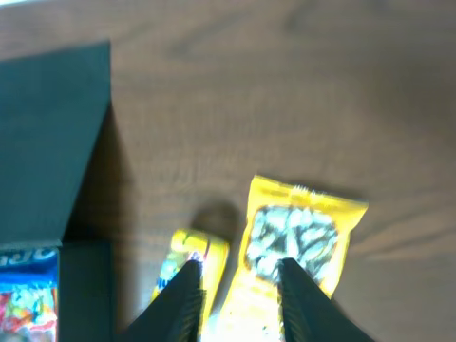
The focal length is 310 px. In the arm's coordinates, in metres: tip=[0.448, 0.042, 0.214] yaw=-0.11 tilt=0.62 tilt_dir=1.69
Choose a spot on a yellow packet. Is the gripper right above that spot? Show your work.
Yellow packet: at (303, 219)
Where the gripper would land: (272, 243)
Gap right in the picture ≈ 0.029 m
Gap up in the picture ≈ 0.021 m
Picture right, in the arm's axes = (cos(yaw), sin(yaw)) = (cos(-0.11), sin(-0.11)) = (0.994, -0.110)
Picture up, in the arm's axes = (-sin(yaw), cos(yaw)) = (0.110, 0.994)
Move = gap right × picture right + gap up × picture up = 0.029 × (0.994, -0.110) + 0.021 × (0.110, 0.994) = (0.031, 0.018) m
Goal = tip + move = (0.448, 0.042) + (0.031, 0.018) = (0.479, 0.060) m
Distance to move = √(0.031² + 0.018²) = 0.036 m
Lined up (within 0.02 m)? 0.036 ≥ 0.02, so no
